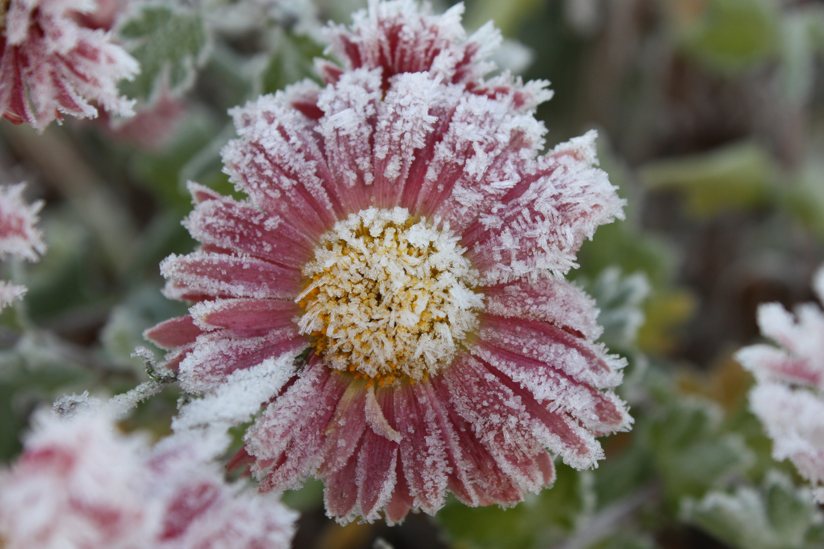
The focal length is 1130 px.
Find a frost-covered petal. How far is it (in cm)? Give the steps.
Pixel: (544, 216)
Edges: (482, 272), (601, 170)
Apparent size = √((601 - 482)² + (272 - 170)²) = 157 px
Physical size ≈ 1.4 cm
Depth = focal length × physical size / apparent size = 1130 × 1.4 / 157 = 10.1 cm
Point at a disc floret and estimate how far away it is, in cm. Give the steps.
Pixel: (388, 295)
Edges: (299, 295), (482, 298)
Apparent size = √((482 - 299)² + (298 - 295)²) = 183 px
Physical size ≈ 1.8 cm
Depth = focal length × physical size / apparent size = 1130 × 1.8 / 183 = 11.1 cm
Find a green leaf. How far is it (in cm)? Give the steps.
Pixel: (718, 177)
Edges: (640, 179), (775, 176)
Apparent size = √((775 - 640)² + (179 - 176)²) = 135 px
Physical size ≈ 2.1 cm
Depth = focal length × physical size / apparent size = 1130 × 2.1 / 135 = 17.6 cm
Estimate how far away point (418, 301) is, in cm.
10.9
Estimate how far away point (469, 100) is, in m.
0.103
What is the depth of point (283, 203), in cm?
10.6
